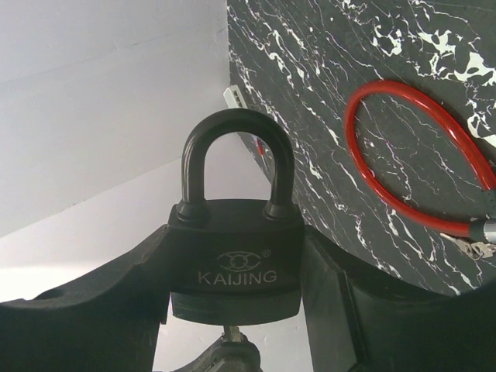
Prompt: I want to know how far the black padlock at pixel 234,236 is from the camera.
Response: From the lens, the black padlock at pixel 234,236 is about 12.7 cm away.

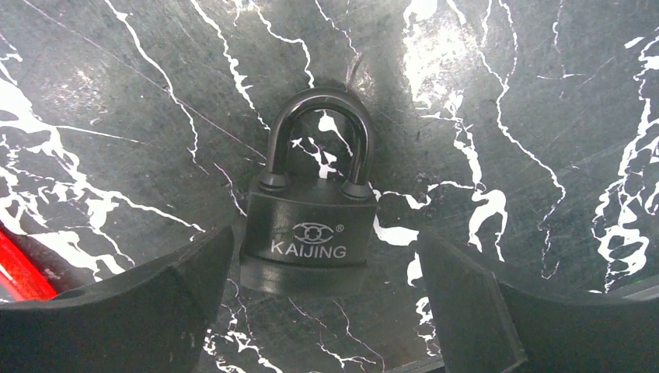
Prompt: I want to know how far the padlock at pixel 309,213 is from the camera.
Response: From the lens, the padlock at pixel 309,213 is about 13.1 cm away.

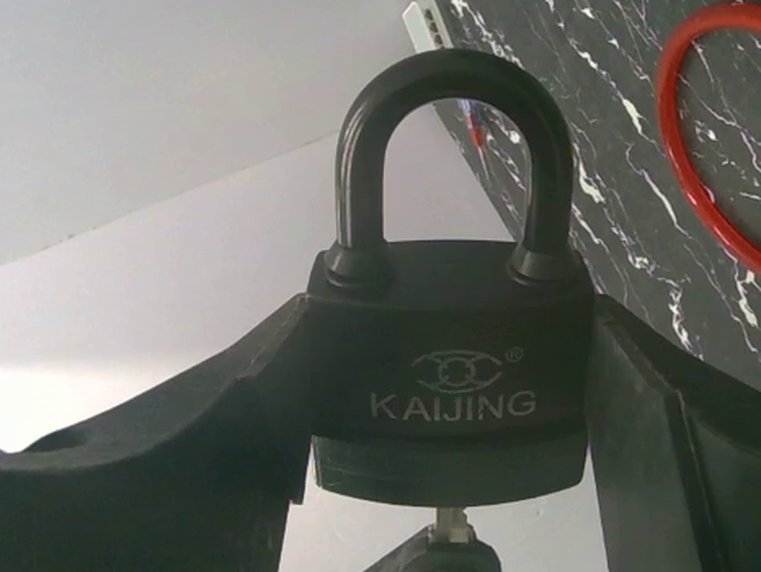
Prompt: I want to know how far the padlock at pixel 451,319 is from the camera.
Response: From the lens, the padlock at pixel 451,319 is about 12.6 cm away.

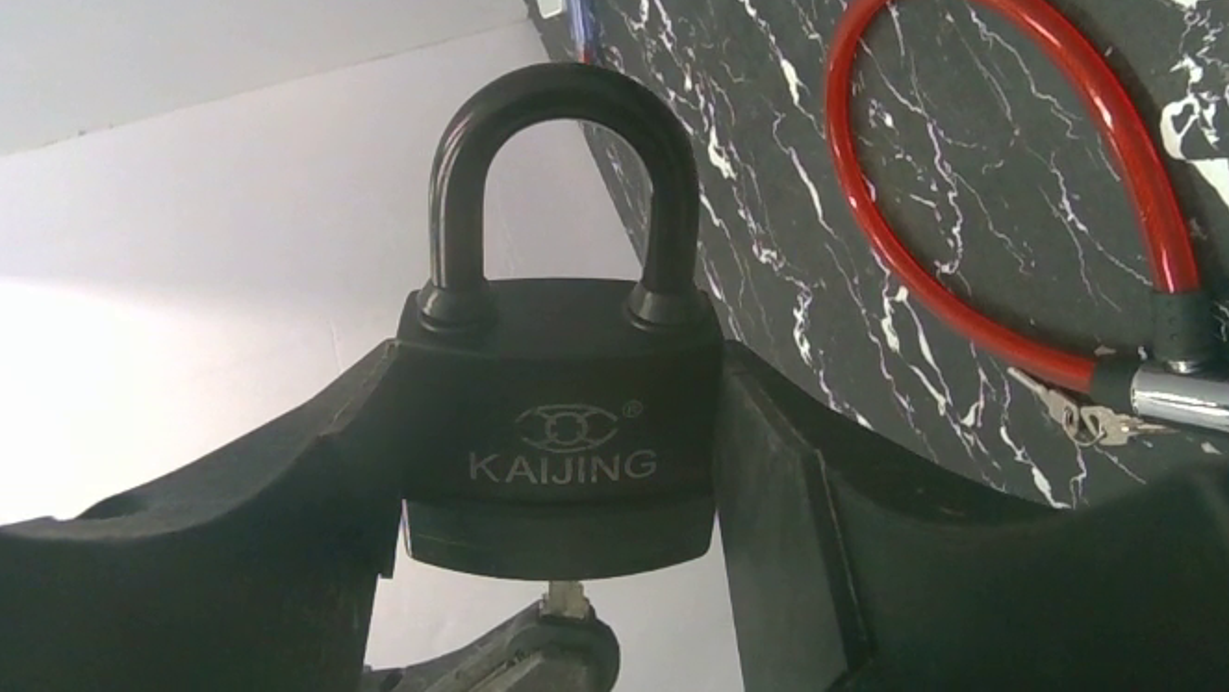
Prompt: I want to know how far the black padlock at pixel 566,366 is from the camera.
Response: From the lens, the black padlock at pixel 566,366 is about 12.9 cm away.

